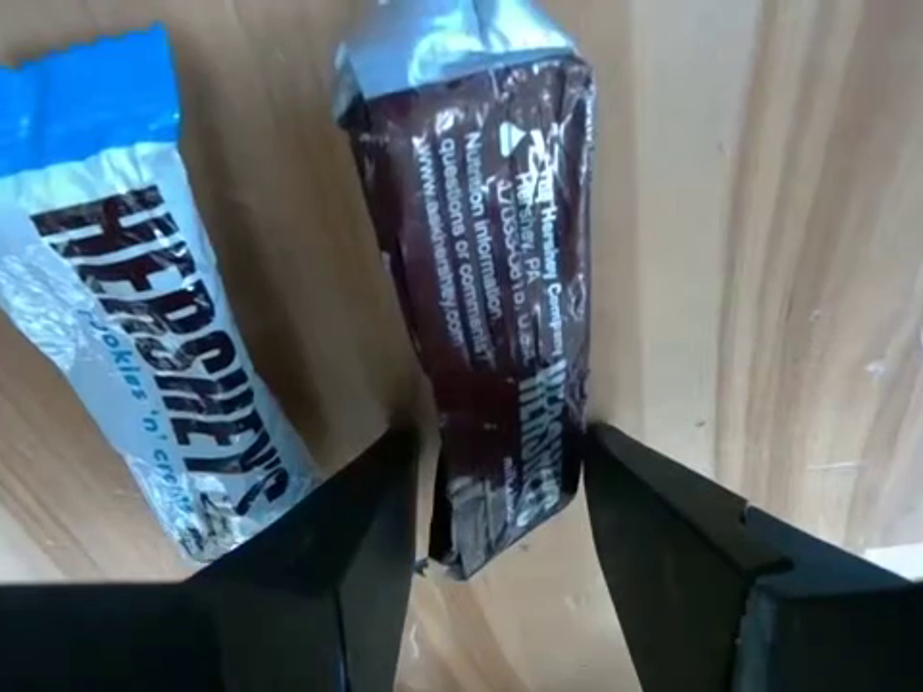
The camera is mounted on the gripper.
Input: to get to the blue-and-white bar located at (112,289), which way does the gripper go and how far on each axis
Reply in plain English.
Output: Shift 5.0 cm to the left, 3.7 cm up and 2.6 cm back.
